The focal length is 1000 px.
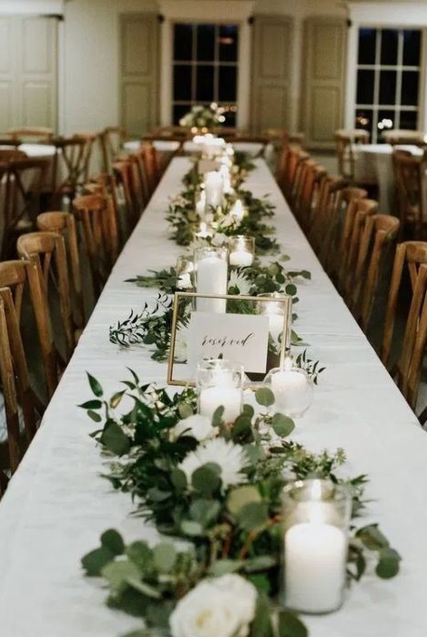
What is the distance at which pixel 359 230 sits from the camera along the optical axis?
13.8 feet

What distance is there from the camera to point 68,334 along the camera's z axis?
3.50m

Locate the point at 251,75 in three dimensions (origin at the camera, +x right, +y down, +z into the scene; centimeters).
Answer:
(46, -299, 1226)

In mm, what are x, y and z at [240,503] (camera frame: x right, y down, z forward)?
(34, 239, 1286)

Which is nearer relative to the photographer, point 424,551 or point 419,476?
point 424,551

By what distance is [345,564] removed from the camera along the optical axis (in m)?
1.27

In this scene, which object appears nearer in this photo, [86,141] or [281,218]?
[281,218]

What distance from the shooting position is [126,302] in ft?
9.85

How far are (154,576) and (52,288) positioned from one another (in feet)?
18.5

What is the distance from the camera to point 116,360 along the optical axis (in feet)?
7.85

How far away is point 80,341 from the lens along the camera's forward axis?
2.59 metres

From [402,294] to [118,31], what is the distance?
6.77m

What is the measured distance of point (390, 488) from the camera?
167 cm

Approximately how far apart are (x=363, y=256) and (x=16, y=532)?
273 centimetres

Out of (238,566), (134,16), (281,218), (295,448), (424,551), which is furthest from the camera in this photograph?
(134,16)

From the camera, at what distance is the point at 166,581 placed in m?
1.19

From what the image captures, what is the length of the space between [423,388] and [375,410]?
8.53 ft

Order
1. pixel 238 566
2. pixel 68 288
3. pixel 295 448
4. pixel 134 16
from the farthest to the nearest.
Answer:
1. pixel 134 16
2. pixel 68 288
3. pixel 295 448
4. pixel 238 566

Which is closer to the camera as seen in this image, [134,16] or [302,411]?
[302,411]

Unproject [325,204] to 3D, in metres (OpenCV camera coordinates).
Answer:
(0.62, -0.63, 5.53)

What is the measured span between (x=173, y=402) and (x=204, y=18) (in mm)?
10881

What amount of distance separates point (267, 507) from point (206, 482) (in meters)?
0.13

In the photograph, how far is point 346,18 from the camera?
476 inches
